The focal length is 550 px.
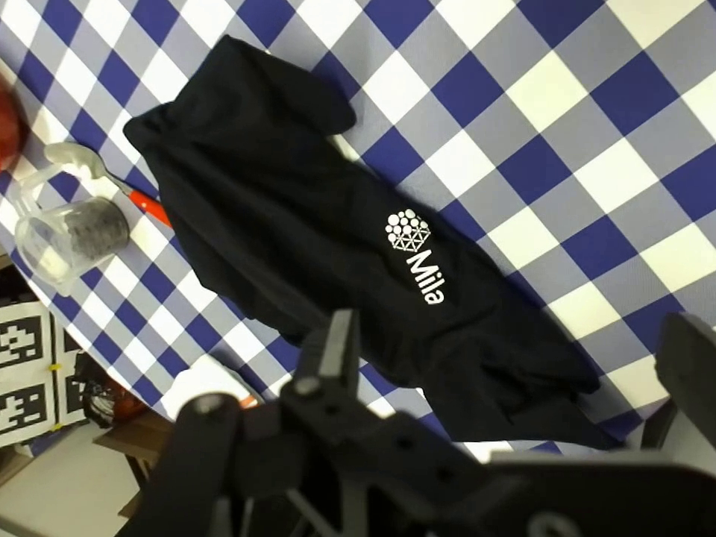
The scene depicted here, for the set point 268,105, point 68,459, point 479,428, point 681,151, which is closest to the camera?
point 681,151

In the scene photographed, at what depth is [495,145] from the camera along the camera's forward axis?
419mm

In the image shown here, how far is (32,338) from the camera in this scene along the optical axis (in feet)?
5.534

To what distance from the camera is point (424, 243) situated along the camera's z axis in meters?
0.451

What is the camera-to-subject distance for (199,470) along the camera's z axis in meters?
0.092

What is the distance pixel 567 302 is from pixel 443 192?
0.455ft

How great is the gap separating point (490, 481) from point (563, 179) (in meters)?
0.366

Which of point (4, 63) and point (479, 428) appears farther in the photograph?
point (4, 63)

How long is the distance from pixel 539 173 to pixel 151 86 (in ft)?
1.234

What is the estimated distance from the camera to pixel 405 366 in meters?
0.522

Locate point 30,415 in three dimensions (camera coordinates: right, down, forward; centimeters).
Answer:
(-101.0, 45.6, 179.4)

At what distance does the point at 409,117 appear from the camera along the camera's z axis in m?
0.441

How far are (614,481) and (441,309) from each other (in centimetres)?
38.2

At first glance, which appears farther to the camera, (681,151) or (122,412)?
(122,412)

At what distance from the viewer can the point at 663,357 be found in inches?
6.01

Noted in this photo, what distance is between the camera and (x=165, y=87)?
1.768 ft

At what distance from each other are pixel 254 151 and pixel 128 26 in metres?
0.207

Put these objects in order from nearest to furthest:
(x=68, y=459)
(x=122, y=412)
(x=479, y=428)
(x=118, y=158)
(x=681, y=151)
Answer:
(x=681, y=151) → (x=479, y=428) → (x=118, y=158) → (x=122, y=412) → (x=68, y=459)

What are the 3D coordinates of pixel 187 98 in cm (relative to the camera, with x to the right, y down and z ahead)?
(-12.4, -12.5, 41.5)

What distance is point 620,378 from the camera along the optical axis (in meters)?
0.453

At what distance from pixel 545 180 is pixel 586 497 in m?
0.360

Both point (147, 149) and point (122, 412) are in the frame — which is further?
point (122, 412)

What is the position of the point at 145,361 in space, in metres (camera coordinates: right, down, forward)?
(-0.279, 0.123, 0.749)
